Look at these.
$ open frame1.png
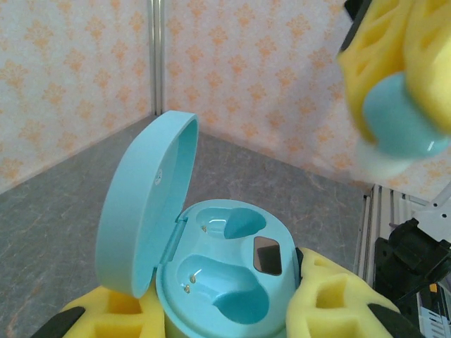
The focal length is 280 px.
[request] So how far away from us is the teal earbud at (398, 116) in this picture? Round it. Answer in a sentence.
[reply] It's about 6 cm away.
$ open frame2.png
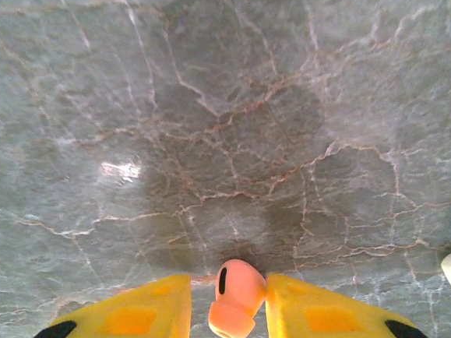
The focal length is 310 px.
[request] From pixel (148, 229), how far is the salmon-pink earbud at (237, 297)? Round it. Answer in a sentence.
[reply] I'd say 3 cm.
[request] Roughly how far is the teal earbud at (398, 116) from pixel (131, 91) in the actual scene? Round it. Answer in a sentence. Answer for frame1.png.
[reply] That's roughly 88 cm.
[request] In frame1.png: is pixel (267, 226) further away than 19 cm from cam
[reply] No
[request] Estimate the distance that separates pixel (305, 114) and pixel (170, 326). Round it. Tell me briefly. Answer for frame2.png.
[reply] 6 cm
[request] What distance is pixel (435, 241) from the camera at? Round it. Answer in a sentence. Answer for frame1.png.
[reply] I'd say 41 cm.
